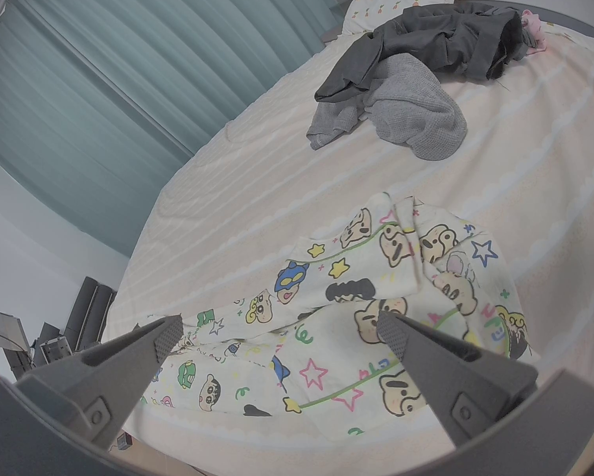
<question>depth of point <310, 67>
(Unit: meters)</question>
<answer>0.771 m</answer>
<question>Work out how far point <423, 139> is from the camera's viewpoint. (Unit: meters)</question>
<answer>0.210 m</answer>
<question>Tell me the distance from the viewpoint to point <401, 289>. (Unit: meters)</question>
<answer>0.151 m</answer>
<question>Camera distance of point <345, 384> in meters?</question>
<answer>0.144 m</answer>
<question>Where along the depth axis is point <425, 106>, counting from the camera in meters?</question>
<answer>0.198 m</answer>
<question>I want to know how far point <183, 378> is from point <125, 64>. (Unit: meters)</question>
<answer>1.783 m</answer>
